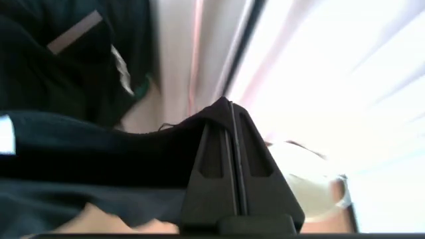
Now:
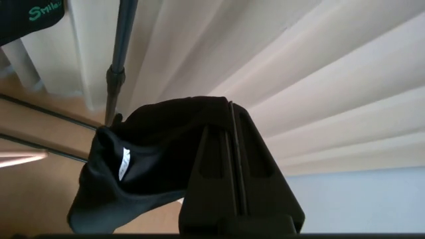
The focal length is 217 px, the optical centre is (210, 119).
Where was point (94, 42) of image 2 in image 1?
[172, 99]
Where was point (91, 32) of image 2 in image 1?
[170, 92]
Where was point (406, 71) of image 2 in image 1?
out of view
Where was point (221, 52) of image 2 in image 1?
[274, 75]
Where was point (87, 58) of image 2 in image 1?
[166, 113]
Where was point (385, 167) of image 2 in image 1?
out of view
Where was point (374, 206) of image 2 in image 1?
out of view
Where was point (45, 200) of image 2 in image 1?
out of view
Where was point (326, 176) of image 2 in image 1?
[405, 158]
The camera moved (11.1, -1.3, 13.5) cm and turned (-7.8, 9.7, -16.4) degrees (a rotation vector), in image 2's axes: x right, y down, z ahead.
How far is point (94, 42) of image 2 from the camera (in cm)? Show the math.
Same point in image 1: (172, 99)
Lens distortion: small
Corrected for the turn = (172, 99) rotated by (7.8, -9.7, 16.4) degrees = (144, 51)
Parallax in x = 144 - 94 = 50 px
Pixels from centre = 144 - 210 = -66 px
Depth = (focal length * move right - pixels from centre * move ahead) / parallax = (217 * 11.1 - (-66) * 13.5) / 50 = (2408.7 - (-891)) / 50 = 3299.7 / 50 = 66.0 cm
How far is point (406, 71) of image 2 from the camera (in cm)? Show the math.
Same point in image 1: out of view, so can't triangulate
Depth ≈ 45.8 cm
